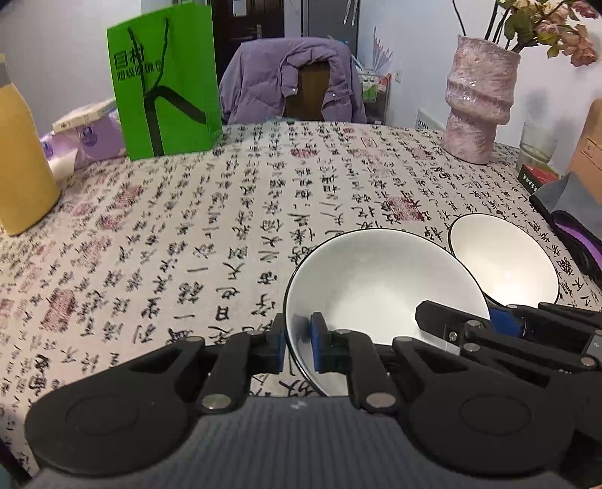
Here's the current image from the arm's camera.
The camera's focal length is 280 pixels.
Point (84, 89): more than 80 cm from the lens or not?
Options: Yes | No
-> Yes
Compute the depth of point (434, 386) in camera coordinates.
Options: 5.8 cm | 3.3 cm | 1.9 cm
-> 5.8 cm
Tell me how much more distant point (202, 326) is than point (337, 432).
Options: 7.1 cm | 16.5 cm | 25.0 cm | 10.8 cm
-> 16.5 cm
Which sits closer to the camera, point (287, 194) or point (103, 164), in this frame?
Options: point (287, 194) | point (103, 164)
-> point (287, 194)
